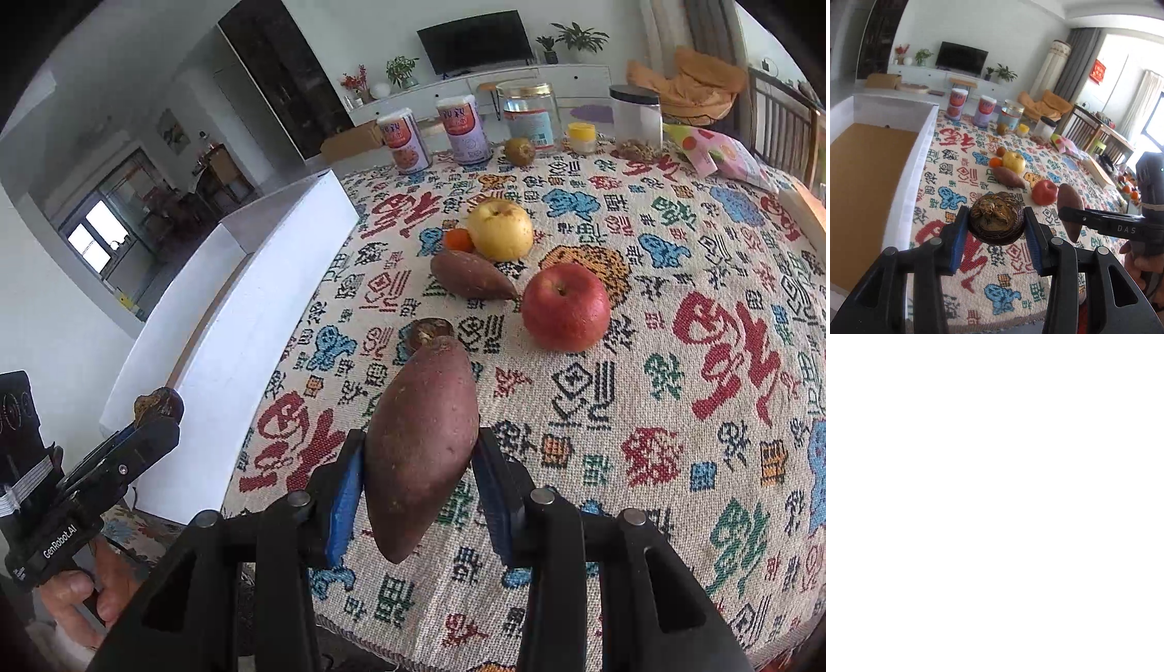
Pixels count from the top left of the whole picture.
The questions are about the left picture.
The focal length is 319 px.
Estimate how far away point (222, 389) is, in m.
0.28
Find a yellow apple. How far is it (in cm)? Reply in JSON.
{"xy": [501, 230], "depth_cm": 27.0}
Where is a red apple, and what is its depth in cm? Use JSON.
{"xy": [566, 306], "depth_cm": 19.0}
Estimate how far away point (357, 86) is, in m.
2.16
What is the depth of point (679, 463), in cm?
14.8
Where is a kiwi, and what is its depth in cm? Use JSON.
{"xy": [519, 151], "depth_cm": 38.4}
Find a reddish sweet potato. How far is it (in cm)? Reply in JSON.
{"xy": [423, 414], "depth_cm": 10.1}
